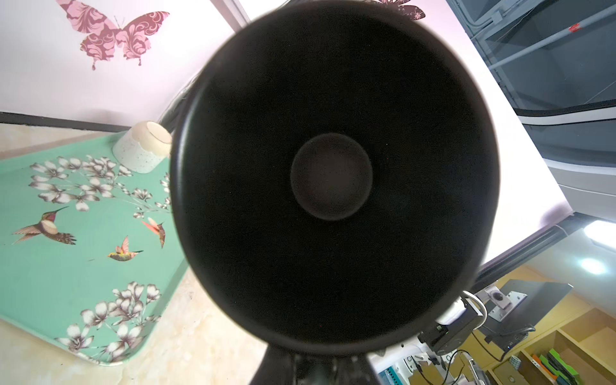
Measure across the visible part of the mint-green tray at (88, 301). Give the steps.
Actual size ~ 39.4 cm
Edge pixels: (93, 139), (93, 361)
Size in pixels = 361 - 139 = 222 px
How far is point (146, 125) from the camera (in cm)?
49.3
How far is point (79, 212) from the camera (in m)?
0.361
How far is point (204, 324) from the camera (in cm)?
44.0
